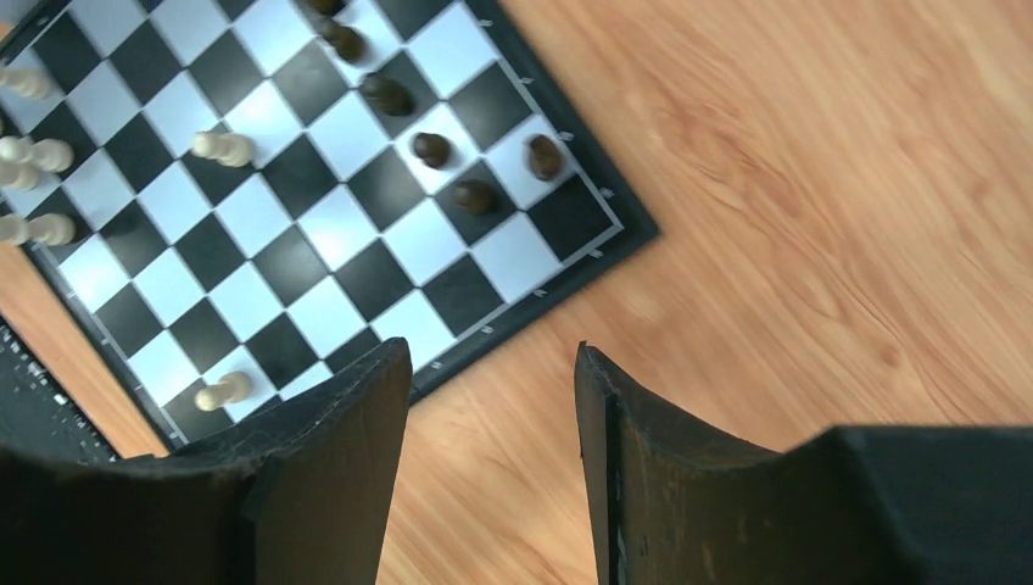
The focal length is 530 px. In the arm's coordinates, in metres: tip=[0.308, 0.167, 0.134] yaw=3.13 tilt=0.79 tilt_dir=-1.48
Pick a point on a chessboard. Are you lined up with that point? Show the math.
Chessboard: at (249, 268)
Where the gripper would land if it went straight down: (523, 308)
Gap right in the image ≈ -0.141 m
Gap up in the image ≈ 0.019 m
Image right, in the arm's axes = (cos(yaw), sin(yaw)) = (cos(3.13), sin(3.13)) = (-1.000, 0.012)
Image up, in the arm's axes = (-sin(yaw), cos(yaw)) = (-0.012, -1.000)
Move = gap right * image right + gap up * image up = -0.141 * (-1.000, 0.012) + 0.019 * (-0.012, -1.000) = (0.141, -0.021) m
New position = tip + move = (0.308, 0.167) + (0.141, -0.021) = (0.449, 0.146) m
Length of the move = sqrt(0.141^2 + (-0.021)^2) = 0.143 m
Lined up (within 0.02 m)? 0.143 >= 0.02, so no
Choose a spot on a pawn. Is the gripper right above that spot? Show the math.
Pawn: at (431, 149)
Where the gripper would land if it went straight down: (523, 308)
Gap right in the image ≈ -0.039 m
Gap up in the image ≈ 0.073 m
Image right, in the arm's axes = (cos(yaw), sin(yaw)) = (cos(3.13), sin(3.13)) = (-1.000, 0.012)
Image up, in the arm's axes = (-sin(yaw), cos(yaw)) = (-0.012, -1.000)
Move = gap right * image right + gap up * image up = -0.039 * (-1.000, 0.012) + 0.073 * (-0.012, -1.000) = (0.038, -0.073) m
New position = tip + move = (0.308, 0.167) + (0.038, -0.073) = (0.346, 0.094) m
Length of the move = sqrt(0.038^2 + (-0.073)^2) = 0.082 m
Lined up (within 0.02 m)? 0.082 >= 0.02, so no
